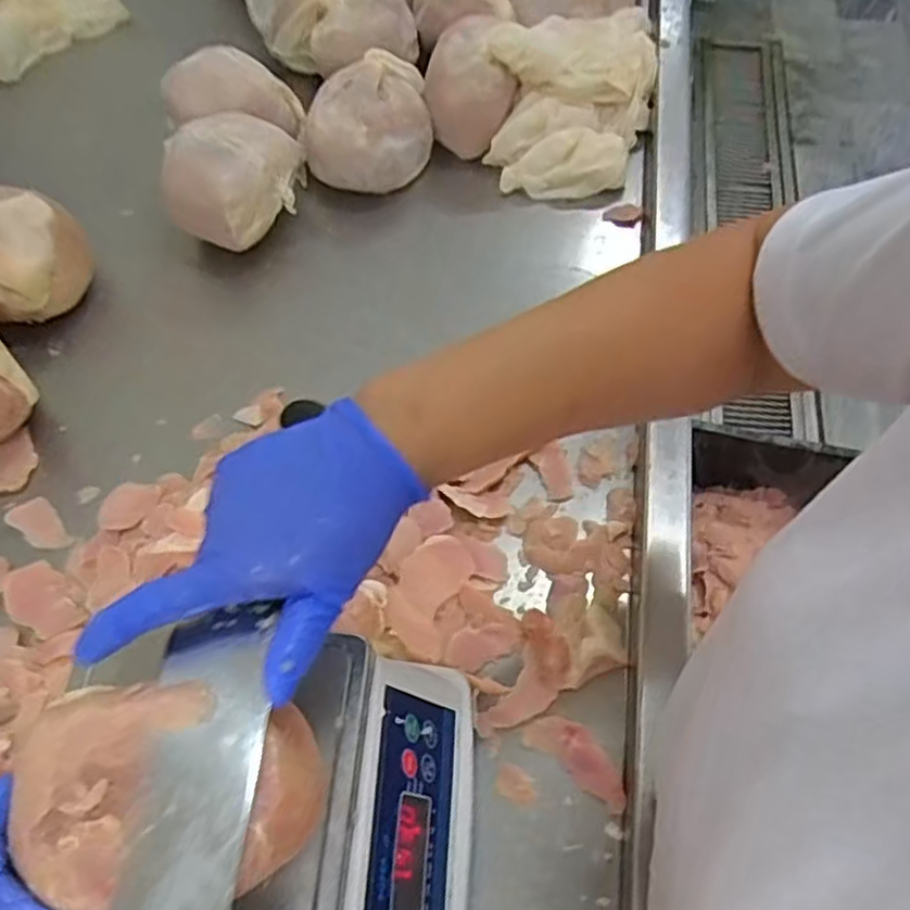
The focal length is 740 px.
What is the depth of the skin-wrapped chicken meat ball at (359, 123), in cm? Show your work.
Edge pixels: (370, 49), (370, 195)
Actual size ~ 15.8 cm
Apparent size = 195 - 49 = 146 px
Depth = focal length * actual size / apparent size = 740 * 15.8 / 146 = 80.1 cm
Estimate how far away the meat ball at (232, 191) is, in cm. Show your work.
Edge pixels: (160, 175), (303, 175)
Actual size ~ 14.8 cm
Apparent size = 303 - 160 = 143 px
Depth = focal length * actual size / apparent size = 740 * 14.8 / 143 = 76.6 cm
